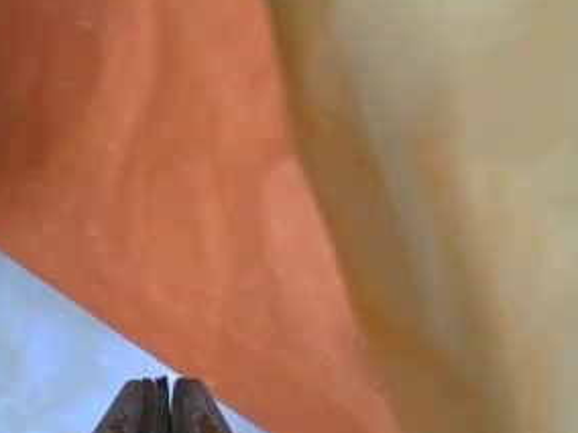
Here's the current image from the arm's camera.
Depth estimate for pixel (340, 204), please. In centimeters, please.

23.5 cm or so.

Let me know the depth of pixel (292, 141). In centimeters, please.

The camera is 24.2 cm from pixel (292, 141).

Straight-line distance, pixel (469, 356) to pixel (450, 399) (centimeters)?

roughly 1.1 cm

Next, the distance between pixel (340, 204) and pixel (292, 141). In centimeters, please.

Somewhere around 2.2 cm.

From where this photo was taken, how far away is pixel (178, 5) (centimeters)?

I'd estimate 24.9 cm.

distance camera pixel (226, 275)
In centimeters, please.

It's roughly 24.3 cm from the lens.

